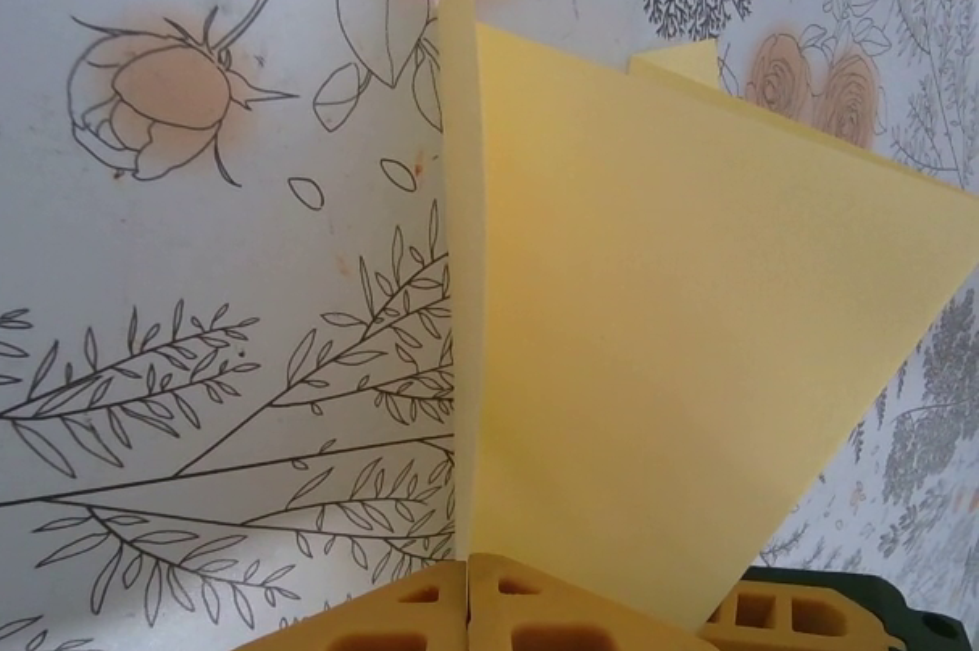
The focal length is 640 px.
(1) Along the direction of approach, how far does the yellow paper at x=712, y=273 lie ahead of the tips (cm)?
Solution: Something like 2.7 cm.
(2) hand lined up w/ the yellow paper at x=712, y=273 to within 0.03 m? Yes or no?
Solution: No.
